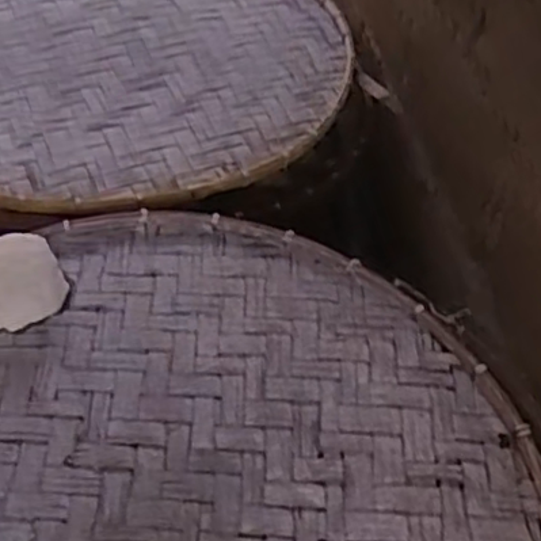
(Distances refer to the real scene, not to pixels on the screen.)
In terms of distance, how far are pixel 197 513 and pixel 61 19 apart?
702 millimetres

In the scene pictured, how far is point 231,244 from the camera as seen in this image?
2.807 ft

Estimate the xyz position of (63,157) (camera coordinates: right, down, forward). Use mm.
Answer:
(-237, -128, 905)

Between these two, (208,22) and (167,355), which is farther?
(208,22)

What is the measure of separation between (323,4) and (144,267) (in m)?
0.588

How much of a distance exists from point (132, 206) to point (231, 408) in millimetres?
250

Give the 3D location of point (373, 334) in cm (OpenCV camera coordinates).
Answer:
(10.2, 6.4, 81.6)

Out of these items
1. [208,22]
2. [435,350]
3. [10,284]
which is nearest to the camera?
[10,284]

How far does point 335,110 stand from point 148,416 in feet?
1.581

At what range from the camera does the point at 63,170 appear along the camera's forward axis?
895 millimetres

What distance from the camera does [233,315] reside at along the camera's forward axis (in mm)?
807

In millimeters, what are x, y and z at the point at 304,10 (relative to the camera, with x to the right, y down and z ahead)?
(48, -383, 1207)

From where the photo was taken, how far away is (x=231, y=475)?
0.720 metres

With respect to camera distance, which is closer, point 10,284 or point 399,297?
point 10,284

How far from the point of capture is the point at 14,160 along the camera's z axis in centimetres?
89.3

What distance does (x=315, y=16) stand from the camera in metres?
1.189

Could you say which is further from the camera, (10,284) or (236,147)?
(236,147)

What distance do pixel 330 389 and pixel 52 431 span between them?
0.265 m

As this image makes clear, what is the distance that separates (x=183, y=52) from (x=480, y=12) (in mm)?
380

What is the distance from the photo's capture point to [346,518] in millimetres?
715

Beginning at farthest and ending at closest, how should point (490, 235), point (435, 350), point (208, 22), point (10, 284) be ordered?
1. point (208, 22)
2. point (490, 235)
3. point (435, 350)
4. point (10, 284)

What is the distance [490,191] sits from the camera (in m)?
0.908

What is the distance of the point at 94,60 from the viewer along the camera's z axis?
3.379 feet
